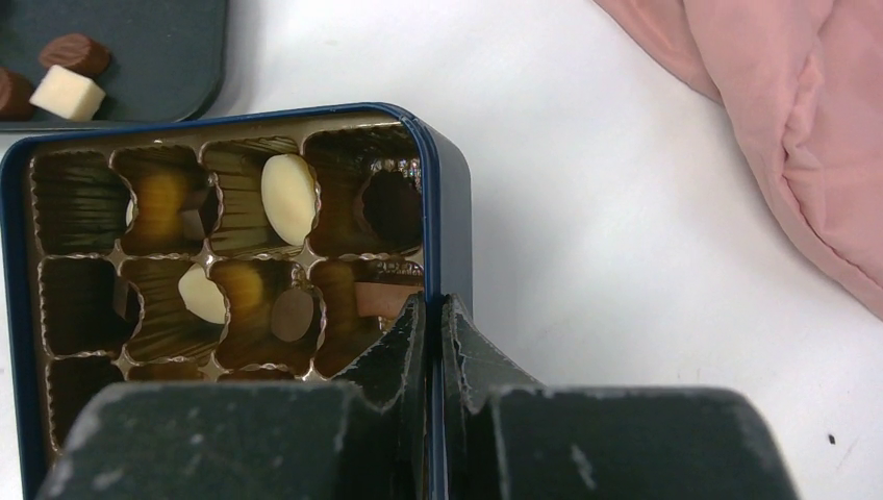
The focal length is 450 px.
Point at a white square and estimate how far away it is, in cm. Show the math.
Pixel: (69, 94)
Edge pixels: (59, 116), (77, 74)
Apparent size = √((77 − 59)² + (116 − 74)²) = 46 px
Physical size ≈ 2.7 cm
Distance = focal length × physical size / apparent size = 450 × 2.7 / 46 = 26.4 cm
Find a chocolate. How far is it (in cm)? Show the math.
Pixel: (75, 52)
Edge pixels: (71, 70), (79, 33)
Apparent size = √((79 − 71)² + (70 − 33)²) = 38 px
Physical size ≈ 2.4 cm
Distance = focal length × physical size / apparent size = 450 × 2.4 / 38 = 28.4 cm
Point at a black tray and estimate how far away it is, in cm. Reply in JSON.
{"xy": [164, 35], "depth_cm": 28.8}
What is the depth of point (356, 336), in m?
0.187
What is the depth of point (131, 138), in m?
0.171
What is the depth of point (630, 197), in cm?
26.7
